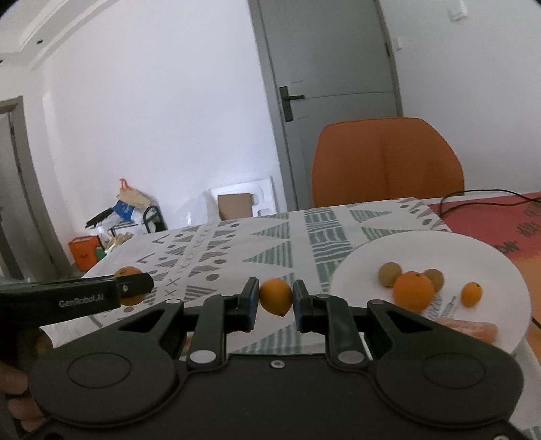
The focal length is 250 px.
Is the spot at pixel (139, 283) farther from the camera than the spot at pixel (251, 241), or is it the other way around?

The spot at pixel (251, 241)

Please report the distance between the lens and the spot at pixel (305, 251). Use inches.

14.2in

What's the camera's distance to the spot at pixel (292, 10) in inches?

48.2in

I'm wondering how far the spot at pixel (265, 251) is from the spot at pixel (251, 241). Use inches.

2.0in

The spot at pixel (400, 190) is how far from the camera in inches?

27.6in

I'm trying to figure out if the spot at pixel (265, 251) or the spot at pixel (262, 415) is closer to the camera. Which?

The spot at pixel (262, 415)

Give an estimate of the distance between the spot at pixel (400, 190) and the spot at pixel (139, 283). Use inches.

28.6in

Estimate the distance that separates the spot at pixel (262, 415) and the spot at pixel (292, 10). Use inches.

73.8in

